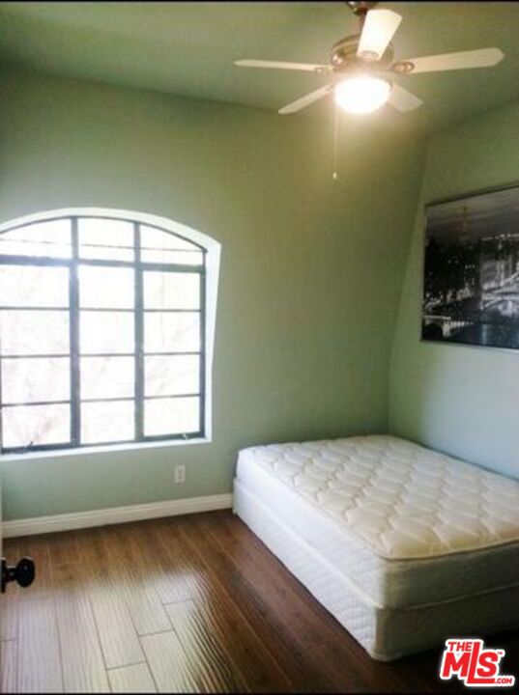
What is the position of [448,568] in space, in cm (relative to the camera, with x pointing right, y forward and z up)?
(81, 224, -94)

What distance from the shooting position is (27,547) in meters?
3.13

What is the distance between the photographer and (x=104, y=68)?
9.18 ft

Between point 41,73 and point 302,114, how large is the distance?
1.57 metres

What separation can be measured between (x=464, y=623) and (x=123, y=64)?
3.17 metres

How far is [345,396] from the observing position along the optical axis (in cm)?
411

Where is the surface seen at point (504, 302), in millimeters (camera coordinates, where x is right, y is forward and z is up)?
(1498, 3223, 275)

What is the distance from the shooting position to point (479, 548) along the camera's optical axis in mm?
2311

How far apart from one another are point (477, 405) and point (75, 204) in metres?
2.83

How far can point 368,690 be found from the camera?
6.75 ft

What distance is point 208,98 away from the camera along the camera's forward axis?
3.22 meters

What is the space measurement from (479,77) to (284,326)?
1912 mm

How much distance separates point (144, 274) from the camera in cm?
360

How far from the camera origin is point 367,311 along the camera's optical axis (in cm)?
407

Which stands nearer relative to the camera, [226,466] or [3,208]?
[3,208]

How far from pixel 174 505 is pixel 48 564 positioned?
0.92 m

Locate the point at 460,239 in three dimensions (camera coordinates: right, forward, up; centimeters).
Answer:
(135, 354, 73)

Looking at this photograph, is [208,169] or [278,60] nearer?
[278,60]

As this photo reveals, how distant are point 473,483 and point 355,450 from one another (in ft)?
2.84

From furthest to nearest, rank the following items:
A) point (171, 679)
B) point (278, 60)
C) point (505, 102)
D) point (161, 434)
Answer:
1. point (161, 434)
2. point (505, 102)
3. point (278, 60)
4. point (171, 679)

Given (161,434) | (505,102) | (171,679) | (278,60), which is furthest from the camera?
(161,434)

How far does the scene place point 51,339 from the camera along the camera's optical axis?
11.1 ft
